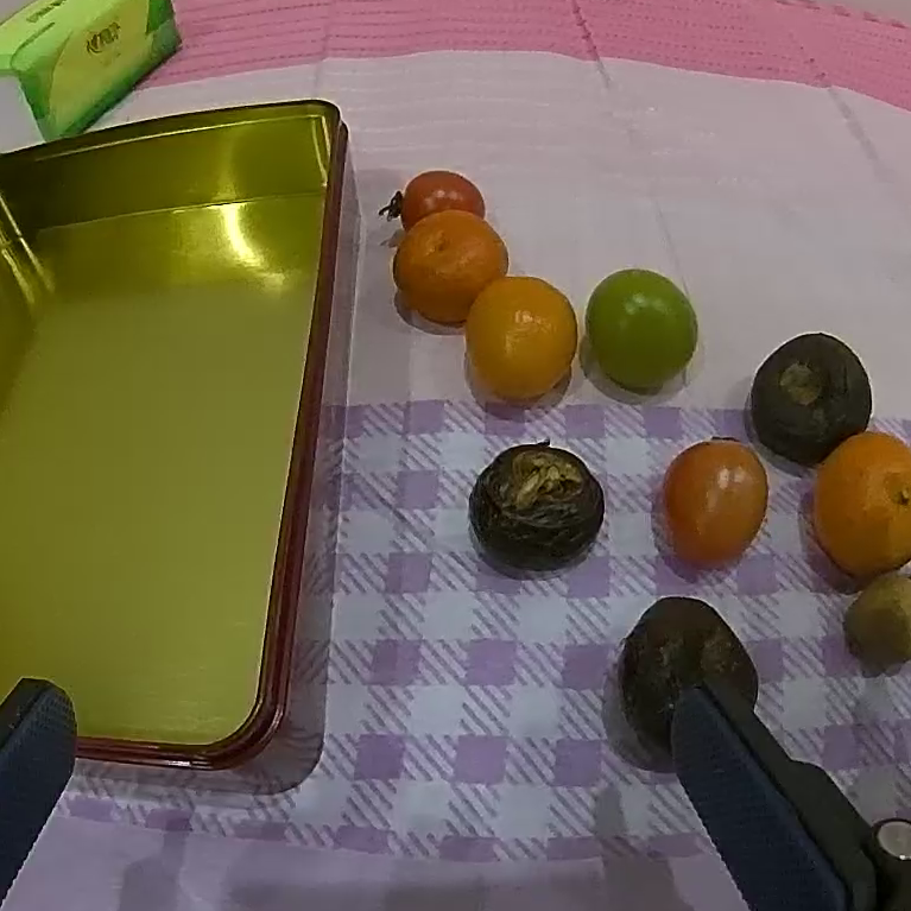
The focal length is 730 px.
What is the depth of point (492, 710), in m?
0.18
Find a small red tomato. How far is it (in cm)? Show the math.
Position in the image: (442, 194)
Opposite edges: (388, 204), (479, 191)
Size in the image = sqrt((479 - 388)^2 + (204 - 191)^2) = 92 px
True size ≈ 3.4 cm
Depth = focal length * true size / size in the image = 730 * 3.4 / 92 = 27.0 cm
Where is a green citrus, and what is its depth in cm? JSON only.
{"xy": [640, 329], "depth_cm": 20.6}
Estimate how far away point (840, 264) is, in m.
0.25
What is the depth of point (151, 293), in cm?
27.2
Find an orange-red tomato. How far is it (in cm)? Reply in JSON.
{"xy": [715, 500], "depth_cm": 17.4}
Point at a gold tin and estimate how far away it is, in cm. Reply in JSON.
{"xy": [312, 429], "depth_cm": 17.2}
